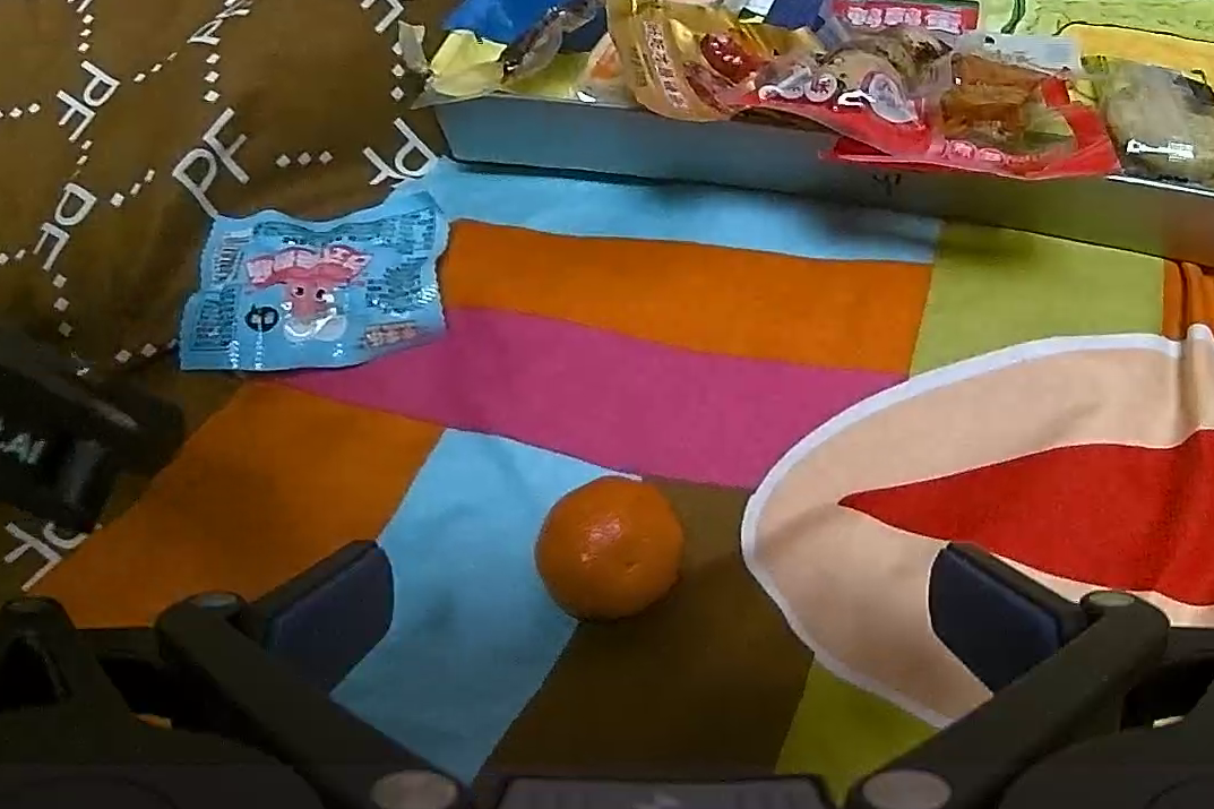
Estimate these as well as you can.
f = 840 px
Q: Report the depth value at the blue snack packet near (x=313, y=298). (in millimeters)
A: 250 mm or so.
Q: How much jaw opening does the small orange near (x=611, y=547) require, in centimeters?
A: 3.8 cm, roughly.
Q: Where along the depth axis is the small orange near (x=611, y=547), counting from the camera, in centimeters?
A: I'd say 19.9 cm.
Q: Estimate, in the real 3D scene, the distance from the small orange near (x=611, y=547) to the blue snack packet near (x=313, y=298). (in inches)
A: It comes to 5.0 in.
